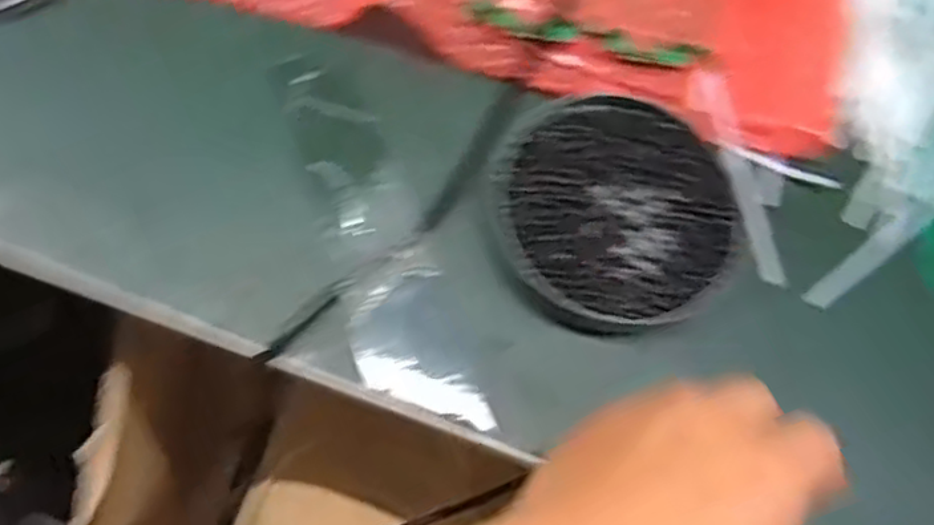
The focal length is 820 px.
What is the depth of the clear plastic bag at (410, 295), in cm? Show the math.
Edges: (318, 64), (443, 420)
Physical size ≈ 18.2 cm
Size in pixels = √((443 − 318)² + (420 − 64)²) = 377 px
Distance from the camera = focal length × physical size ÷ size in pixels = 820 × 18.2 ÷ 377 = 39.6 cm
